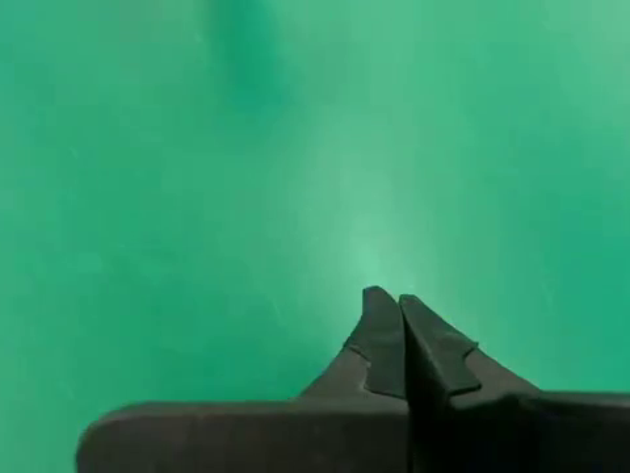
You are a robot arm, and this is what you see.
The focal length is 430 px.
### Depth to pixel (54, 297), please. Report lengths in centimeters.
About 18.9 centimeters from the camera.

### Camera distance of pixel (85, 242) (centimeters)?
19.6 centimeters, roughly.

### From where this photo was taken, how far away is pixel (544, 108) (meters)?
Maybe 0.221 meters.

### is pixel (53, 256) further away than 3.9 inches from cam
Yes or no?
yes

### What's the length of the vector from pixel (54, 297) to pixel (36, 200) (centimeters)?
approx 4.6 centimeters

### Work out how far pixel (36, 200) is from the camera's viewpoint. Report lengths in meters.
Approximately 0.201 meters.

